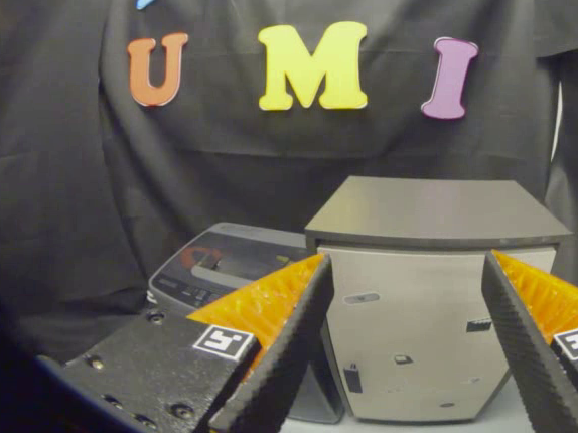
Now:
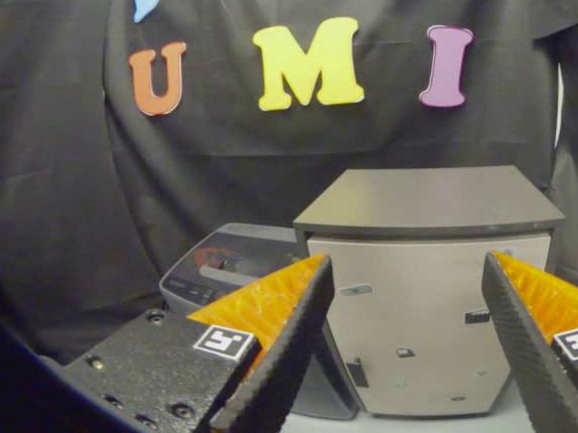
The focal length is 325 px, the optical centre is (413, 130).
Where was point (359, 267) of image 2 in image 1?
[367, 275]
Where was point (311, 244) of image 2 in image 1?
[321, 250]
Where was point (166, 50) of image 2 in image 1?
[167, 41]
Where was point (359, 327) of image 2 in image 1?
[361, 334]
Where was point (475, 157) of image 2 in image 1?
[471, 170]
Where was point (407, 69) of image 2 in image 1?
[411, 79]
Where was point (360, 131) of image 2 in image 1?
[359, 137]
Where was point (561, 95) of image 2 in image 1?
[560, 114]
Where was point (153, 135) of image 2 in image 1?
[146, 126]
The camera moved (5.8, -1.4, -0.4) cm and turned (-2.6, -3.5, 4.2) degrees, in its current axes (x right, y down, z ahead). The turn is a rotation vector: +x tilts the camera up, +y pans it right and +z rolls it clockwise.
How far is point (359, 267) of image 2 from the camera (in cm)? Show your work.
Match in image 1: (367, 275)
Lens distortion: too large to triangulate
Depth by eye ~ 44.2 cm
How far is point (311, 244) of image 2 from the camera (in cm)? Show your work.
Match in image 1: (321, 250)
Lens distortion: too large to triangulate
Depth by eye ~ 44.0 cm
